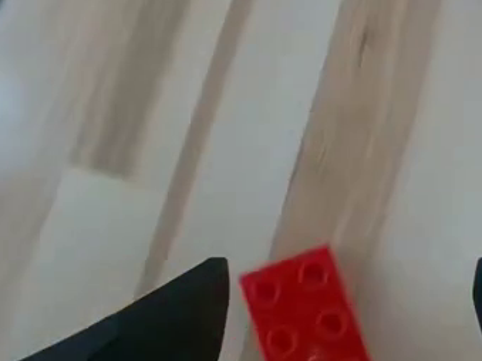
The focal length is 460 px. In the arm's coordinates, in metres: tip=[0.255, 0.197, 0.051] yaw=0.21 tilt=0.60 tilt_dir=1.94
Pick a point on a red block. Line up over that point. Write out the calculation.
Red block: pixel (316, 351)
Spot straight below the gripper: (356, 286)
Offset right in the picture ≈ -0.013 m
Offset up in the picture ≈ -0.021 m
Picture right, in the arm's axes = (cos(yaw), sin(yaw)) = (cos(0.21), sin(0.21)) = (0.978, 0.208)
Picture up, in the arm's axes = (-sin(yaw), cos(yaw)) = (-0.208, 0.978)
Move = offset right × picture right + offset up × picture up = -0.013 × (0.978, 0.208) + (-0.021) × (-0.208, 0.978) = (-0.008, -0.023) m
Target = tip + move = (0.255, 0.197) + (-0.008, -0.023) = (0.247, 0.174) m
Length of the move = √((-0.008)² + (-0.023)²) = 0.024 m
Lined up before moving (within 0.02 m)? 0.024 ≥ 0.02, so no
